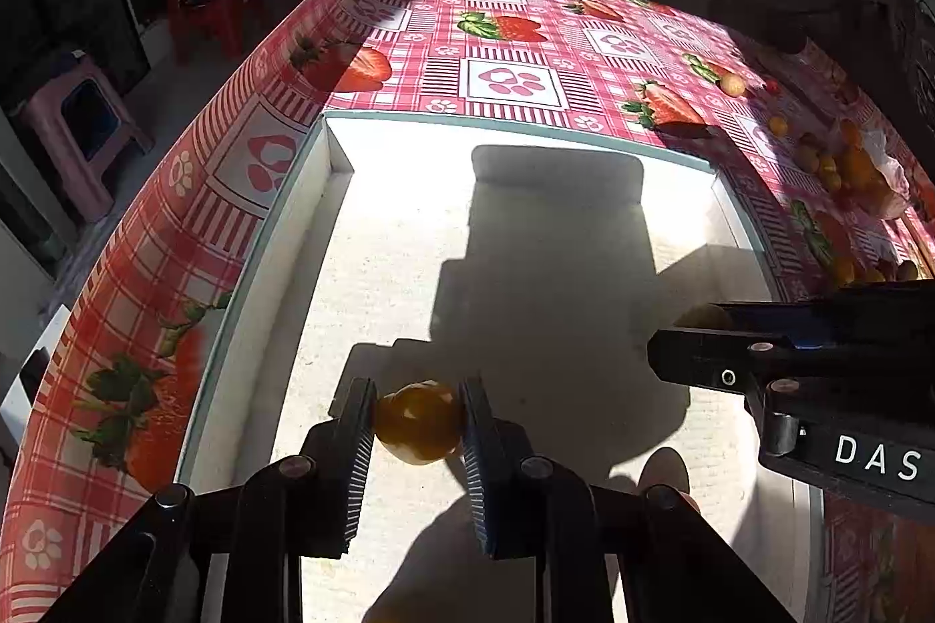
### The gripper's maximum opening is 2 inches. Is the yellow-orange tomato @ <419, 419> narrow enough to go between the fingers? Return a boolean.
True

### Is the strawberry-print cloth @ <166, 271> located up or down from the yellow-orange tomato @ <419, 419>, as seen in the picture?
Up

### one word, left or right: which side of the strawberry-print cloth @ <166, 271> is the yellow-orange tomato @ <419, 419> on in the picture?
Right

